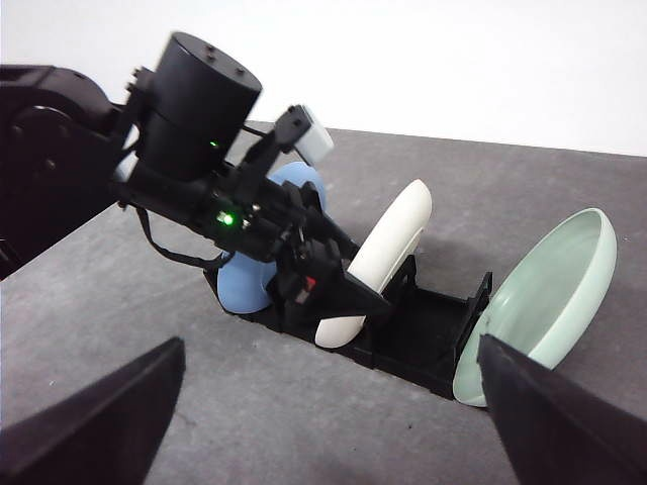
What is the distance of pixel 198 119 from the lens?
0.294m

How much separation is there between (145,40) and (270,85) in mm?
393

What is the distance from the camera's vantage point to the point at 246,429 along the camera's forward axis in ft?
1.551

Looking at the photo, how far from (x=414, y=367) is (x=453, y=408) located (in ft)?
0.169

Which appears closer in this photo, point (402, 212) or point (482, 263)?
point (402, 212)

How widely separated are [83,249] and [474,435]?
0.731m

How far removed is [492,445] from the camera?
40.8 cm

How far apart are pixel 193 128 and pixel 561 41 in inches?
22.48

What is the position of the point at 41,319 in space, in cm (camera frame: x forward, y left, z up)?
(69.8, 44.1, -12.0)

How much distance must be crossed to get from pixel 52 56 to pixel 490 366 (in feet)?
5.761

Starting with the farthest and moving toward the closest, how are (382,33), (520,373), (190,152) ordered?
(382,33) → (190,152) → (520,373)

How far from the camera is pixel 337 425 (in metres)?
0.455

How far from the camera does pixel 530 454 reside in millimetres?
98

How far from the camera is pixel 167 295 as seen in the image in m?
0.678

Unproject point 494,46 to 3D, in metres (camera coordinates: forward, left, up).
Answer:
(0.697, -0.246, 0.295)

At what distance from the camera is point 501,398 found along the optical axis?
4.31 inches

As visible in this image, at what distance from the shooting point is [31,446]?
2.82 inches

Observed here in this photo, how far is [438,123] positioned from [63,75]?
664 millimetres

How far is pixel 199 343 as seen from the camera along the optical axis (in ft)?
1.919

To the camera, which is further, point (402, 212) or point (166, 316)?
point (166, 316)

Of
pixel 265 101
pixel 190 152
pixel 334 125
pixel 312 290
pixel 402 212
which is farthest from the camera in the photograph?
pixel 265 101

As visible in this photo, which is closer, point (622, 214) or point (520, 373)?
point (520, 373)

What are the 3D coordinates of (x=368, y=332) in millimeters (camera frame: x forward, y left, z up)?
(474, -38, -95)
